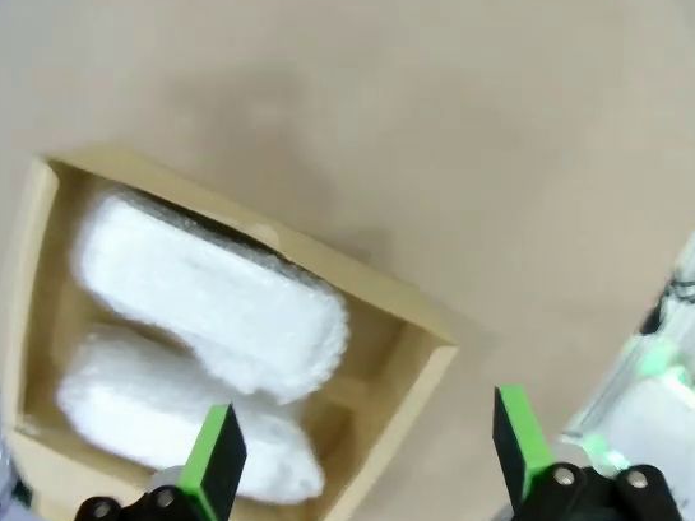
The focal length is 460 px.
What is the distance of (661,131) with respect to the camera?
1.029 ft

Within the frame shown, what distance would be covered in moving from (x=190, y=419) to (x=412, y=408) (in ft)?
0.439

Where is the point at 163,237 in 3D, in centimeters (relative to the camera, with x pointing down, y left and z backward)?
(-1.2, 9.2, -21.9)

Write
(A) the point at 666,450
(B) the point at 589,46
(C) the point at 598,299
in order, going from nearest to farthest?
(B) the point at 589,46 < (C) the point at 598,299 < (A) the point at 666,450

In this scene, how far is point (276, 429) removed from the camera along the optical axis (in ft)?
0.921

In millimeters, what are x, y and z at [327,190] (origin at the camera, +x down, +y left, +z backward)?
(-46, 13, -301)

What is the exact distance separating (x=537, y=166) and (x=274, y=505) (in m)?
0.308

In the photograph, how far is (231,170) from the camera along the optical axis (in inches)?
11.38

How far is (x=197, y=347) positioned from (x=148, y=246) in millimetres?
61

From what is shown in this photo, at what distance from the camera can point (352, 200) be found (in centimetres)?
30.5

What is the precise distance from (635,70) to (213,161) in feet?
1.062

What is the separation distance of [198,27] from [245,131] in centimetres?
7.6

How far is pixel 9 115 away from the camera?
9.98 inches

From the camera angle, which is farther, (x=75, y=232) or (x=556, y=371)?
(x=556, y=371)

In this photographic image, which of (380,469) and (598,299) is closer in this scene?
(380,469)

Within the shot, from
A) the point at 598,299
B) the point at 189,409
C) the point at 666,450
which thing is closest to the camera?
the point at 189,409

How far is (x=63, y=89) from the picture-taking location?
0.255 meters

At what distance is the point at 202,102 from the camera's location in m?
0.272

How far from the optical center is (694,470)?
40.2 cm

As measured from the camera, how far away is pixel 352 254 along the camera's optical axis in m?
0.317

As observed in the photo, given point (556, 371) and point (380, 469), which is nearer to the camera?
point (380, 469)

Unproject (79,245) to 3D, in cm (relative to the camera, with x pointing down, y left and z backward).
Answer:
(-1.2, 18.6, -28.6)

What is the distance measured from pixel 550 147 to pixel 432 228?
10.7cm
